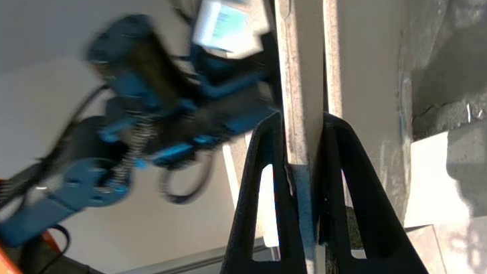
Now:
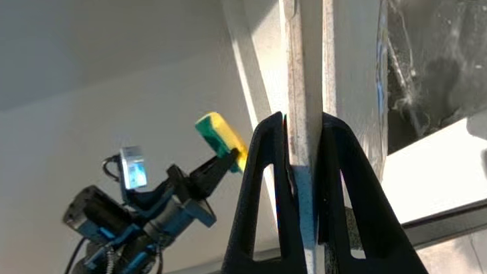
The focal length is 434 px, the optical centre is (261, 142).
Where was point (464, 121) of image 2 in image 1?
[444, 137]
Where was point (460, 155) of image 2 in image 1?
[433, 172]
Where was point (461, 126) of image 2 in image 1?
[436, 142]
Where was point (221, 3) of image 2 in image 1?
out of view
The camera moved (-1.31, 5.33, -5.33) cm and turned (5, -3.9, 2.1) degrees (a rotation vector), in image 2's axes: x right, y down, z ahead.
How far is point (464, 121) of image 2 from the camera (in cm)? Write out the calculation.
Same point in image 1: (444, 137)
Lens distortion: small
With the camera's turn undone = (444, 137) rotated by (-5, 3.9, -2.1) degrees = (481, 168)
Shift in y = 168 - 121 = 47 px
Pixels from centre = 168 - 142 = 26 px
Depth = (focal length × move down - pixels from centre × move ahead) / shift = (434 × 5.33 - 26 × (-5.33)) / 47 = (2313.22 - (-138.58)) / 47 = 2451.8 / 47 = 52.2 cm
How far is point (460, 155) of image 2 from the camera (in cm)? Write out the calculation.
Same point in image 1: (433, 172)
Lens distortion: small
With the camera's turn undone = (433, 172) rotated by (-5, 3.9, -2.1) degrees = (472, 205)
Shift in y = 205 - 155 = 50 px
Pixels from centre = 205 - 142 = 63 px
Depth = (focal length × move down - pixels from centre × move ahead) / shift = (434 × 5.33 - 63 × (-5.33)) / 50 = (2313.22 - (-335.79)) / 50 = 2649.01 / 50 = 53.0 cm
